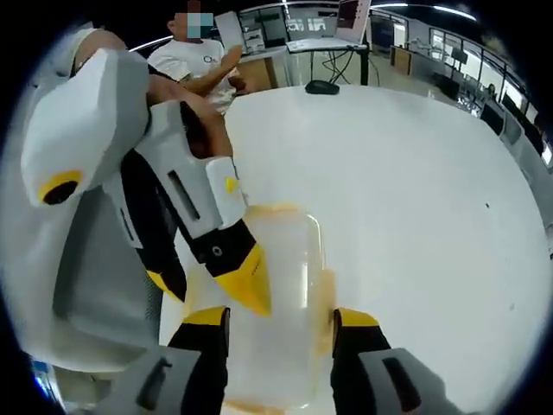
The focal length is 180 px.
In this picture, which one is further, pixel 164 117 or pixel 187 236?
pixel 187 236

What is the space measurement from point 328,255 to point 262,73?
1821 millimetres

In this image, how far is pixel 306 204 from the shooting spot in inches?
9.60

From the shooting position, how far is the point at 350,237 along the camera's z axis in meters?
0.209

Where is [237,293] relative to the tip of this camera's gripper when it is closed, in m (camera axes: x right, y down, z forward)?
(-0.034, -0.014, -0.032)

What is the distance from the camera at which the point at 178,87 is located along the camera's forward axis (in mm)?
76

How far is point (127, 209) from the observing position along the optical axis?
0.289 feet

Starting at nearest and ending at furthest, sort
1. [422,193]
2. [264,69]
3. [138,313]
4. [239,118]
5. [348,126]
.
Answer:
[138,313], [422,193], [348,126], [239,118], [264,69]

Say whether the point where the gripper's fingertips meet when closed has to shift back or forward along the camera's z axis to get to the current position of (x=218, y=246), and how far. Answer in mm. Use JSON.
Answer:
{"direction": "back", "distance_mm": 43}

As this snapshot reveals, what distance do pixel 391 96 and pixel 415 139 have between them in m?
0.250

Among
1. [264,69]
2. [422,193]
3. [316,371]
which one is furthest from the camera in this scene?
[264,69]

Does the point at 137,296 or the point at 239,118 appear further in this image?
the point at 239,118

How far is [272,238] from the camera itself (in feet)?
0.748

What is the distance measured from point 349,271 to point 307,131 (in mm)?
271

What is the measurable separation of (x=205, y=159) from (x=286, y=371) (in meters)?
0.206

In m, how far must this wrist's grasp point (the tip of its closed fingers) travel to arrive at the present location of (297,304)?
0.067

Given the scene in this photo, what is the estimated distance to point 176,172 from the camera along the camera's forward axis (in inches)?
2.70

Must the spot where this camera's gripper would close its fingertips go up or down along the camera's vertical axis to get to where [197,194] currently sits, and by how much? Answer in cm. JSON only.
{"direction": "up", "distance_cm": 6.7}

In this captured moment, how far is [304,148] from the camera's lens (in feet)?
0.994

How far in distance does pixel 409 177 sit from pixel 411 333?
230 mm

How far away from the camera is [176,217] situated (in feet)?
0.259

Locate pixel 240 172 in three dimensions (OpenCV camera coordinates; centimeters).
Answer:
(-6.3, -8.2, 30.0)

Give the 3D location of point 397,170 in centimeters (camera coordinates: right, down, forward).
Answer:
(19.7, -8.2, 24.5)

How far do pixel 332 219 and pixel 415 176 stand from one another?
0.570 feet

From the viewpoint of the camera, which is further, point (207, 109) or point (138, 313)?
point (138, 313)

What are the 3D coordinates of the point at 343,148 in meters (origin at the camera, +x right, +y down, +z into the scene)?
(0.116, -0.127, 0.288)

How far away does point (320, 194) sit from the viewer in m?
0.247
